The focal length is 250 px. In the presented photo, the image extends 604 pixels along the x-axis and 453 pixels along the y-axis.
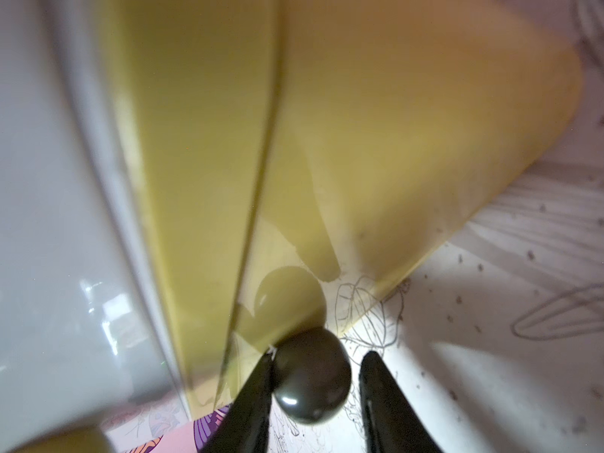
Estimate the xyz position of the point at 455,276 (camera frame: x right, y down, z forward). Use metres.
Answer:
(0.046, 0.014, 0.073)

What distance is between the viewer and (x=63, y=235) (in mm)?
41

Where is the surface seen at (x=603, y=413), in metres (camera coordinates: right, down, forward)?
(0.061, 0.035, 0.047)

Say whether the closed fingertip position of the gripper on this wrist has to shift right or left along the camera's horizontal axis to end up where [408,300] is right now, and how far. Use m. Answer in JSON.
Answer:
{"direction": "right", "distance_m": 0.031}

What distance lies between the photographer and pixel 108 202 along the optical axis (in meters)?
0.040

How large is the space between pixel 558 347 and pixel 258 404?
2.91 inches

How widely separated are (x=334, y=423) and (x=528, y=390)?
0.129 metres

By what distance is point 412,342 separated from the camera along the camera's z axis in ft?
0.297

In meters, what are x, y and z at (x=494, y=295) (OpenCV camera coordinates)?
(0.050, 0.017, 0.063)

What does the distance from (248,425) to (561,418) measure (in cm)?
7.3

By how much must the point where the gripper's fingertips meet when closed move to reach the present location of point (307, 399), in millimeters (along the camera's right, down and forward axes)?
(-5, 0, -17)

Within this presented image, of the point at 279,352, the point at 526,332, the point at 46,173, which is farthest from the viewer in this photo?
the point at 279,352

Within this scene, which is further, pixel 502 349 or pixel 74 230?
pixel 502 349

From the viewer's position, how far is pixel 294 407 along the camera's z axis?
0.080 meters

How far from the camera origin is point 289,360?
0.084m

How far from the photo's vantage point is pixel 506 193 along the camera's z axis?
58 millimetres

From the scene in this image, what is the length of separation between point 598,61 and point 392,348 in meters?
0.095

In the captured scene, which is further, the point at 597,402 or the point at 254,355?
the point at 254,355

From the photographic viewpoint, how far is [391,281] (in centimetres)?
8.9

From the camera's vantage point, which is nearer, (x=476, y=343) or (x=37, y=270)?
(x=37, y=270)

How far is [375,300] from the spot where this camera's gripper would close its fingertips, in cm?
3.2

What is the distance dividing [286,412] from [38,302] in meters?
0.069

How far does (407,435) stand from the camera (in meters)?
0.060

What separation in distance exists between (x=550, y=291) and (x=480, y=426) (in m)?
0.044

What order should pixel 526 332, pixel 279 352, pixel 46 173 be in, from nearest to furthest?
1. pixel 46 173
2. pixel 526 332
3. pixel 279 352

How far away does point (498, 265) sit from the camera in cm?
6.2
